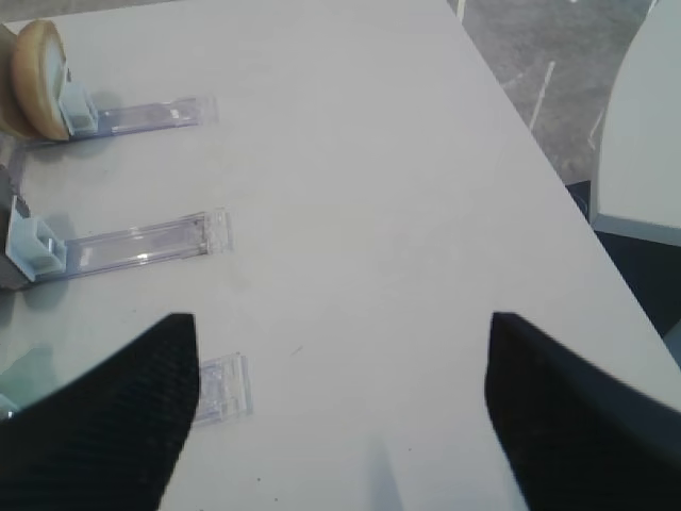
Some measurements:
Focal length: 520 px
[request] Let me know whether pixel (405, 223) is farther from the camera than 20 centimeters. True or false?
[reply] True
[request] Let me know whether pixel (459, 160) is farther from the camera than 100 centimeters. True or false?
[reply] False
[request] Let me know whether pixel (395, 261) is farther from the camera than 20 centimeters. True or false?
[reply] True
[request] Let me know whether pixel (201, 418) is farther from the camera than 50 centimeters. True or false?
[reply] False
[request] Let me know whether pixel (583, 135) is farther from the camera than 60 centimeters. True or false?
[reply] True
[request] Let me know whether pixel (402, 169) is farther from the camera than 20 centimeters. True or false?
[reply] True
